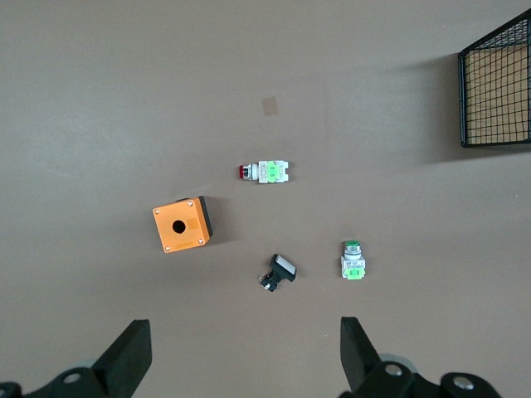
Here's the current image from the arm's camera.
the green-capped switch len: 6.8 cm
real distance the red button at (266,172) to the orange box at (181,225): 16.6 cm
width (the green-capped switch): 3.9 cm
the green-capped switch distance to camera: 55.4 cm
